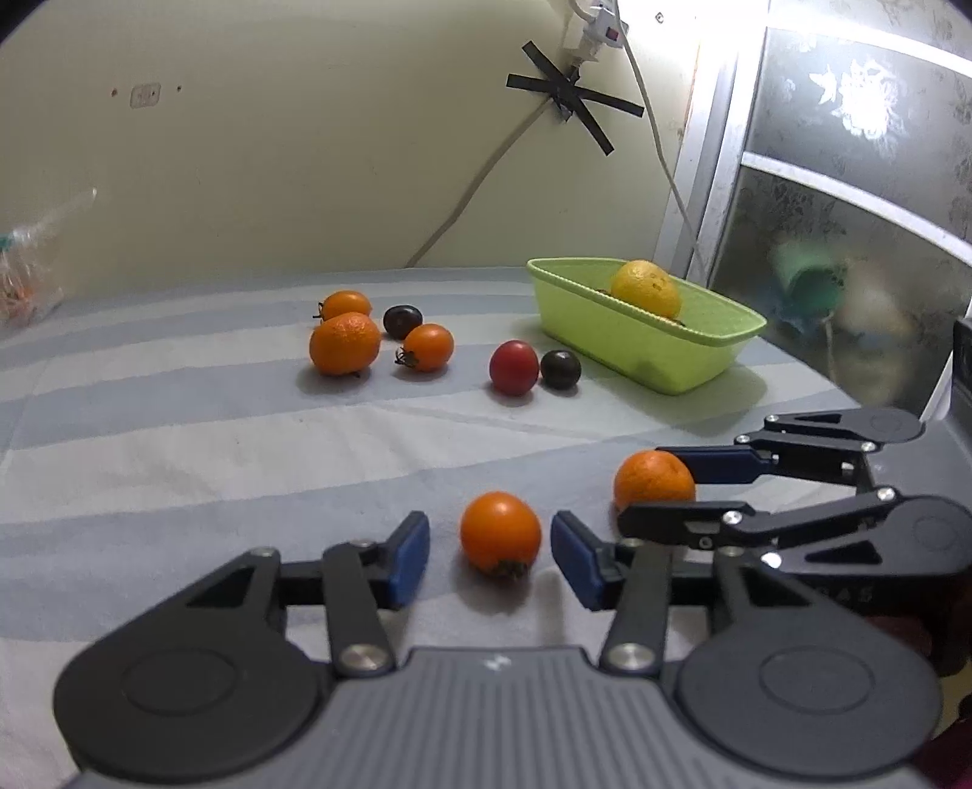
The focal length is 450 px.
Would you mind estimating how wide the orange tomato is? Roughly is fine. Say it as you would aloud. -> three centimetres
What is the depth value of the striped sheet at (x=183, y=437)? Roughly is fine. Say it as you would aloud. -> eighteen centimetres
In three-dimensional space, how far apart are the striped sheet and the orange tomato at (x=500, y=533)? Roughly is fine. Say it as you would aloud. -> sixteen centimetres
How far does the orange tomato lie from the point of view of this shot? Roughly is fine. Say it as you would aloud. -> fourteen centimetres
